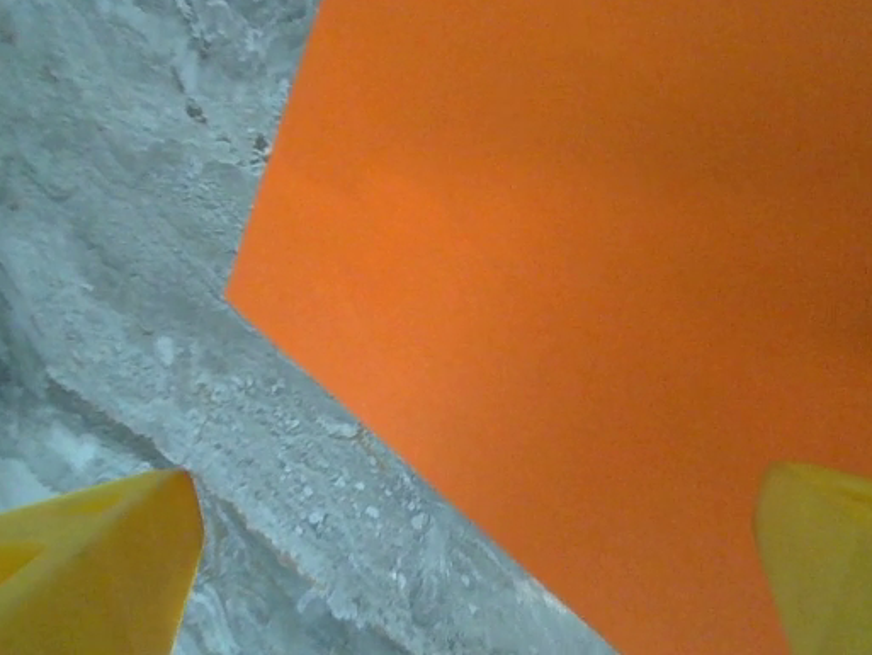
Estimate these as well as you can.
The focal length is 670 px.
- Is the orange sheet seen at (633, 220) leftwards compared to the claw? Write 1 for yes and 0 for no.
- 0
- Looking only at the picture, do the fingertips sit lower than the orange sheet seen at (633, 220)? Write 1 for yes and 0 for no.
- 1
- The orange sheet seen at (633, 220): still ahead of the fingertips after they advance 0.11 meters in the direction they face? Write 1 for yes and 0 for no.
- 0
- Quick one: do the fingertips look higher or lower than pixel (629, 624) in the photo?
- higher
